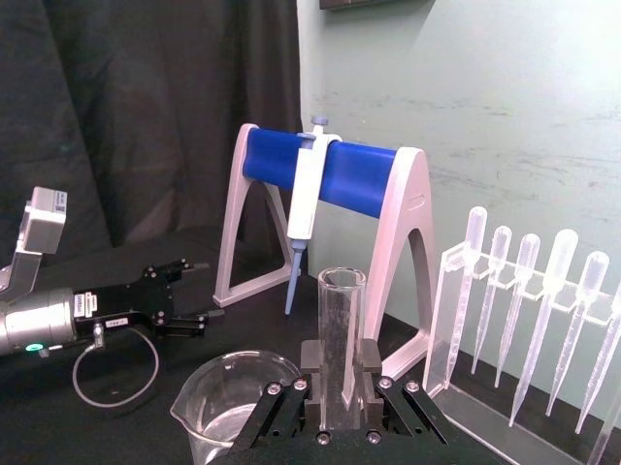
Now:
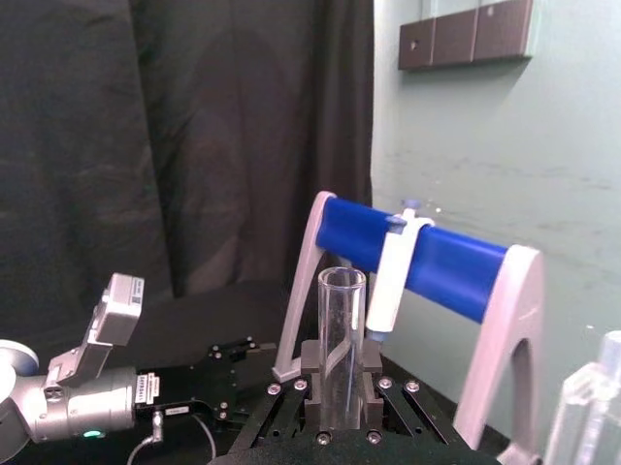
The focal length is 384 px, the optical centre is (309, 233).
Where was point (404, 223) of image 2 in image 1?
[313, 138]
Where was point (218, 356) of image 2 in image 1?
[154, 275]
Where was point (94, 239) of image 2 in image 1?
[18, 189]
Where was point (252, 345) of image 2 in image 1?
[186, 265]
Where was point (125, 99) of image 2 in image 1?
[33, 36]
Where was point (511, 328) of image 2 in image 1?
[401, 218]
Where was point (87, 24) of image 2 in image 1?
out of view
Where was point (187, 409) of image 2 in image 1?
[126, 320]
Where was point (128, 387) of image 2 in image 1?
[65, 303]
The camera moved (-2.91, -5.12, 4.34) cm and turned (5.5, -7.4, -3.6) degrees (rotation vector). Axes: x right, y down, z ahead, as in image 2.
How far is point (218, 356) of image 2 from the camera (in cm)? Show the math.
In image 1: (154, 275)
Lens distortion: small
Corrected for the turn = (154, 275) rotated by (-5.5, 7.4, 3.6) degrees = (204, 302)
Disparity in y = 302 - 356 = -54 px
Pixels from centre = 302 - 233 = 69 px
Depth = (focal length * move down - pixels from centre * move ahead) / disparity = (384 * (-5.12) - 69 * 4.34) / (-54) = (-1966.08 - 299.46) / (-54) = -2265.54 / (-54) = 42.0 cm
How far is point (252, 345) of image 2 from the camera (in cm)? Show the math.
In image 1: (186, 265)
Lens distortion: small
Corrected for the turn = (186, 265) rotated by (-5.5, 7.4, 3.6) degrees = (235, 295)
Disparity in y = 295 - 345 = -50 px
Pixels from centre = 295 - 233 = 62 px
Depth = (focal length * move down - pixels from centre * move ahead) / disparity = (384 * (-5.12) - 62 * 4.34) / (-50) = (-1966.08 - 269.08) / (-50) = -2235.16 / (-50) = 44.7 cm
